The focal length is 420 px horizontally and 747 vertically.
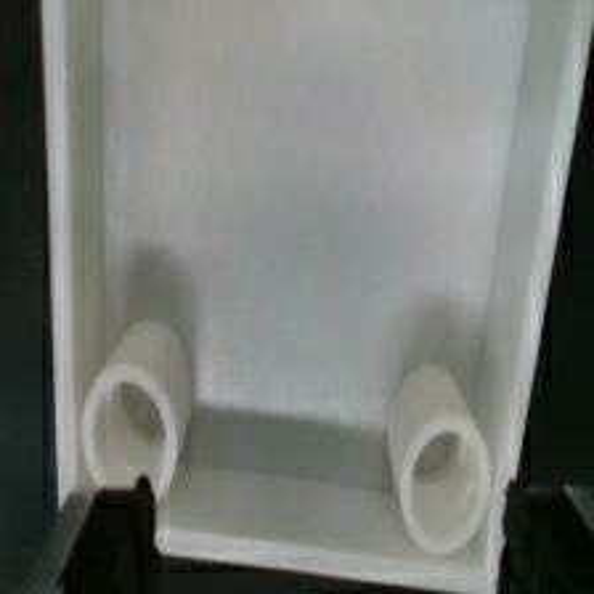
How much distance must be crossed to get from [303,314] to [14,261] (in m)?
0.114

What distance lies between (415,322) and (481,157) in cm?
4.3

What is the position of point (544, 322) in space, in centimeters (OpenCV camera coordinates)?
(10.0, 0.7, 17.2)

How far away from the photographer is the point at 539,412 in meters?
0.179

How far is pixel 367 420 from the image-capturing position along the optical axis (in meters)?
0.178

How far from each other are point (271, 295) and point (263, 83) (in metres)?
0.046

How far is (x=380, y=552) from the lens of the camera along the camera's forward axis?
0.160 metres

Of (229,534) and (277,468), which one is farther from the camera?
(277,468)

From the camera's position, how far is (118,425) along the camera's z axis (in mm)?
161

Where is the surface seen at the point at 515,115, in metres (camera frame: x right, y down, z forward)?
(0.080, -0.037, 0.157)

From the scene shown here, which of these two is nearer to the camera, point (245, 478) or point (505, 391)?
point (505, 391)

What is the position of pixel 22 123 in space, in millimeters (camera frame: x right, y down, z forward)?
(-103, -35, 156)

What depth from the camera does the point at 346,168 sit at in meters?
0.159

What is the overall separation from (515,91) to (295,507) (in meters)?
0.123

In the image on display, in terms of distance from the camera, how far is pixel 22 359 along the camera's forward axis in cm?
17.2

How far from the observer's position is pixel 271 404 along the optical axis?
175 mm

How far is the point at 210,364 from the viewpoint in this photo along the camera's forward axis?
17.1 cm

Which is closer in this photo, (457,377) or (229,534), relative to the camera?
(229,534)

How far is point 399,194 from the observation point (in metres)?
0.161

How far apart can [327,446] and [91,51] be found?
0.401 ft

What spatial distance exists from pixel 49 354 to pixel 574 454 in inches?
8.83
